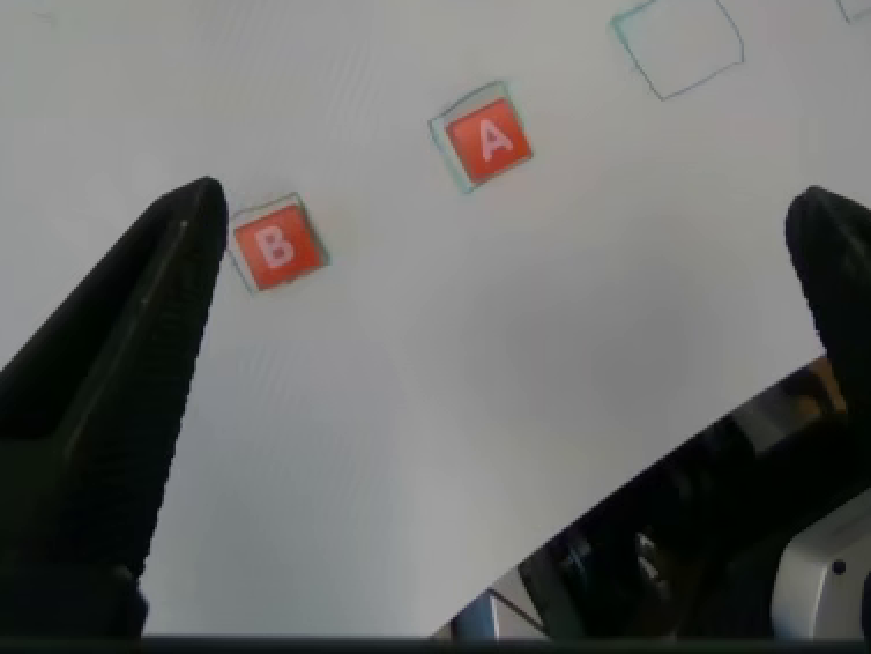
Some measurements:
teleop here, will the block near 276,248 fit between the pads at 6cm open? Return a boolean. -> True
